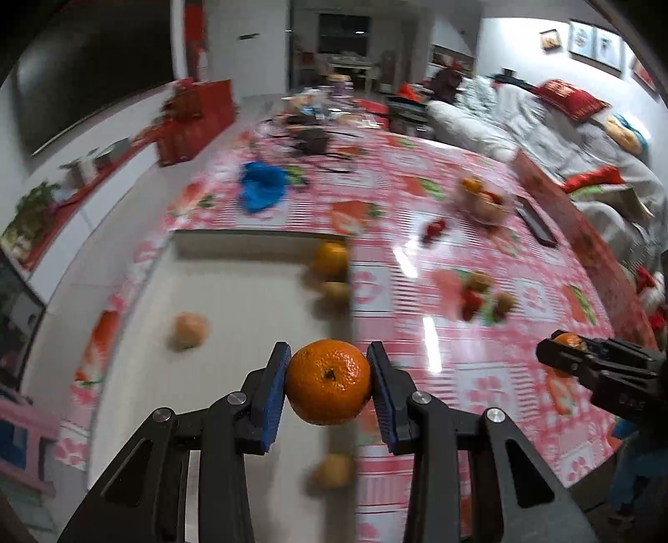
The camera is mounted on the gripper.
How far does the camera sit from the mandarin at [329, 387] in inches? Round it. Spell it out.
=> four inches
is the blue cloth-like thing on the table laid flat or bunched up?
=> bunched up
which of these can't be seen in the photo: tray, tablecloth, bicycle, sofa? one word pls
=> bicycle
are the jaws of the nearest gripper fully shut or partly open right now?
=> The jaws are partly open, with a fruit between them.
